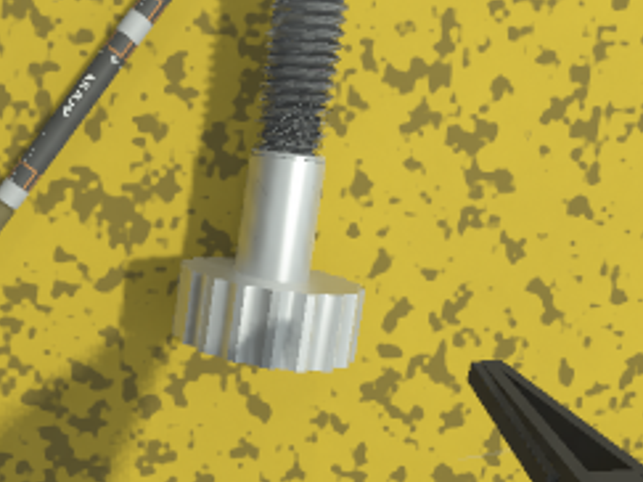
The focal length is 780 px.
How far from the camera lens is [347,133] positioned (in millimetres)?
236

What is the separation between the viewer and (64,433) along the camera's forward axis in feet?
0.73

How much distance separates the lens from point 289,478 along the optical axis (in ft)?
0.81

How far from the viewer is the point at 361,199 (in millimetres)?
241

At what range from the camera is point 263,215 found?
19.9 cm

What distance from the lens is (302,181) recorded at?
7.83 inches

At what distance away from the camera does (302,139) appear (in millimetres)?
201

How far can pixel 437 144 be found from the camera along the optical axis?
0.807 ft
